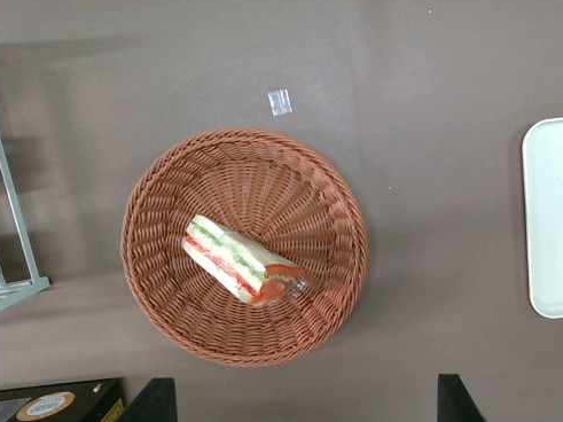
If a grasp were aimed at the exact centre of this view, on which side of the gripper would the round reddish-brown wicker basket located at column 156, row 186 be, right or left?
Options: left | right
left
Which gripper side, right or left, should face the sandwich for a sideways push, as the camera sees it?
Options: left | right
left
